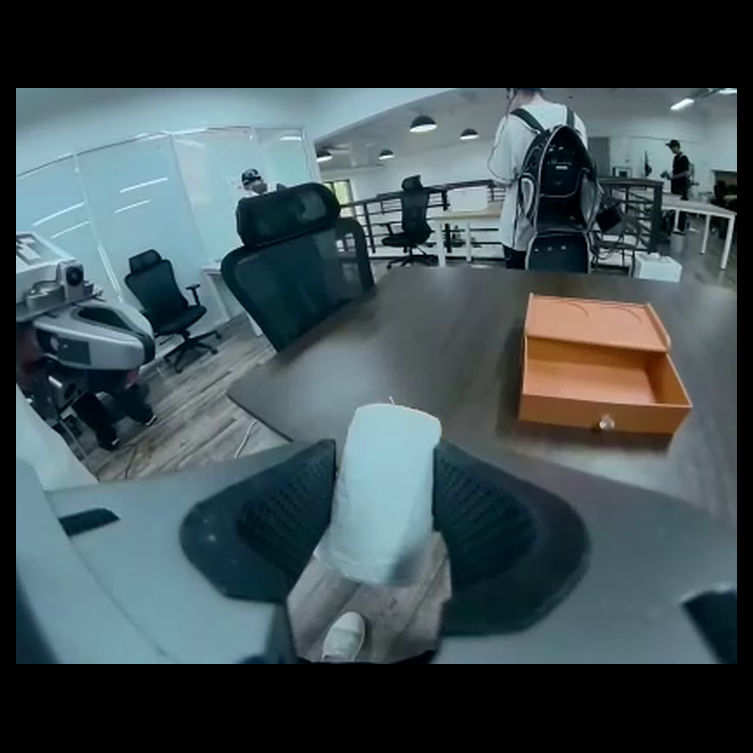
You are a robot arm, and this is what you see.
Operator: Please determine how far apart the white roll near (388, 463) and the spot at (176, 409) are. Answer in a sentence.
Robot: Measured point to point, the white roll near (388, 463) and the spot at (176, 409) are 2.40 meters apart.
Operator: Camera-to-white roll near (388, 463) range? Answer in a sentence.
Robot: In camera coordinates, the white roll near (388, 463) has a depth of 0.10 meters.
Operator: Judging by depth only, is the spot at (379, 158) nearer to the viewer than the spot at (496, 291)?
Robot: no
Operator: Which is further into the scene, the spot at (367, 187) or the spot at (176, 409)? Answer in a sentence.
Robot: Depth comparison of the spot at (367, 187) and the spot at (176, 409): the farther is the spot at (367, 187).
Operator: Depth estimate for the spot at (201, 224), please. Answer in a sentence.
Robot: From the lens, the spot at (201, 224) is about 2.49 meters away.
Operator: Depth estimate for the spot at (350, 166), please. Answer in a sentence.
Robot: The camera depth at the spot at (350, 166) is 3.91 meters.
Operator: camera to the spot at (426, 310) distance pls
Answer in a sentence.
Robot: The camera is separated from the spot at (426, 310) by 0.68 meters.
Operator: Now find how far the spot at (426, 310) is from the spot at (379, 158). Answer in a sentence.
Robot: Measured in 3D, the distance from the spot at (379, 158) to the spot at (426, 310) is 4.68 meters.
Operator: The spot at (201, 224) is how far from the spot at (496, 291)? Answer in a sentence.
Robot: As the crow flies, the spot at (496, 291) to the spot at (201, 224) is 3.45 meters.
